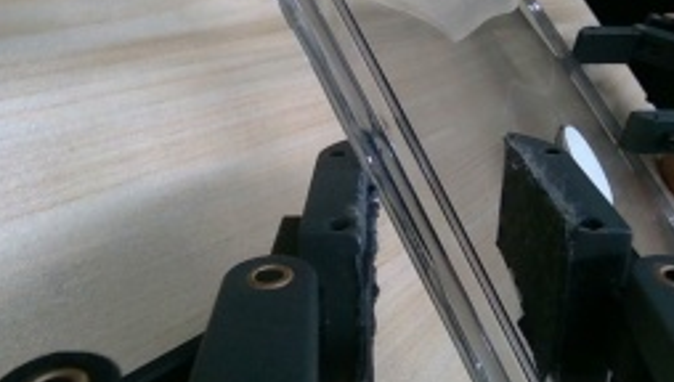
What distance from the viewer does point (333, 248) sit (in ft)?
0.24

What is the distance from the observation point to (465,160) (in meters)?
0.20

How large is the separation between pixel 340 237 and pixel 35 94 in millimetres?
68

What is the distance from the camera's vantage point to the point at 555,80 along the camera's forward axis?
12.03 inches

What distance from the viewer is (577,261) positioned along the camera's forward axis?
7.2 cm

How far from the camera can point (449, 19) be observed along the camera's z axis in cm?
24.0

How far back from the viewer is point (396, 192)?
0.10m

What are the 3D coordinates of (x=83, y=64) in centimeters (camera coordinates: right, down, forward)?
(-5.0, -2.5, 11.6)

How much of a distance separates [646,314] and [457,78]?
6.65 inches

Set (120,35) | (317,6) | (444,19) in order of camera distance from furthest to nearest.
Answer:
(444,19), (120,35), (317,6)

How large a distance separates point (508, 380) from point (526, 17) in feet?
0.91

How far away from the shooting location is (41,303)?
94 mm

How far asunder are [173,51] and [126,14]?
0.01 metres

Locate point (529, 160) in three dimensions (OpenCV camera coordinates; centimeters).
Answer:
(3.0, -0.5, 8.7)

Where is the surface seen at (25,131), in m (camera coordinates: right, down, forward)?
(-0.053, -0.010, 0.103)

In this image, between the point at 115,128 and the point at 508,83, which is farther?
the point at 508,83

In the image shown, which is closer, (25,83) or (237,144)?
(25,83)

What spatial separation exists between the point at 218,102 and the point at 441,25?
0.13m

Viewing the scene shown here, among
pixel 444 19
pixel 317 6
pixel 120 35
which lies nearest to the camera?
pixel 317 6

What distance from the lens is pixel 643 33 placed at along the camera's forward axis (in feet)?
1.08

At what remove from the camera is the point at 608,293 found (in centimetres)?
7.3

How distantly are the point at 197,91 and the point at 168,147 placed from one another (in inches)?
0.70

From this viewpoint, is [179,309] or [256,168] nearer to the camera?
[179,309]
